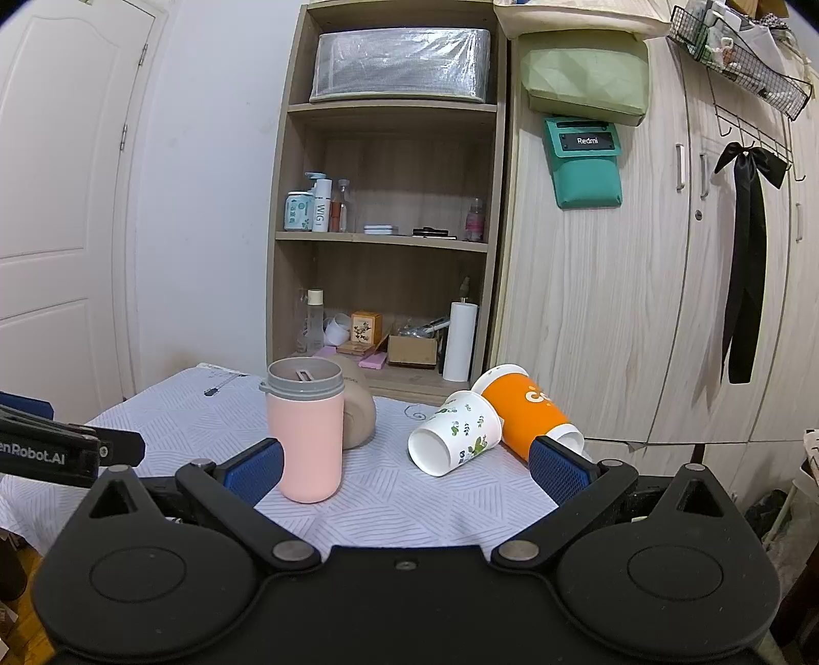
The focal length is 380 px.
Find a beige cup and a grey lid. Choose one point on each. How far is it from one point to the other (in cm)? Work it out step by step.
Beige cup: pixel (359, 415), depth: about 37.0 cm
Grey lid: pixel (305, 391), depth: about 25.7 cm
Difference in the image plane: about 4.1 cm
Depth difference = 37.0 - 25.7 = 11.3 cm
Total distance = sqrt(difference in the image plane^2 + depth difference^2) = sqrt(4.1^2 + 11.3^2) = 12.0 cm
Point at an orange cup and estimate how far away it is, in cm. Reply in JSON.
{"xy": [527, 409], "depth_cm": 38.4}
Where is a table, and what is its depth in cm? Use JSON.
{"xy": [205, 420], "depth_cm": 40.1}
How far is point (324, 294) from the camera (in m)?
1.06
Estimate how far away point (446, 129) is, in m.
0.80
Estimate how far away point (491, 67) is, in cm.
63.5
